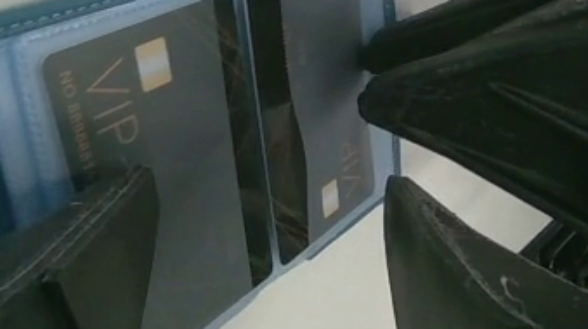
Would a small pan to the left move the dark grey VIP credit card at pixel x=148, y=94 closer to the edge of the picture? Answer: no
Would turning the camera right swing it toward or away from the dark grey VIP credit card at pixel x=148, y=94? Answer: away from
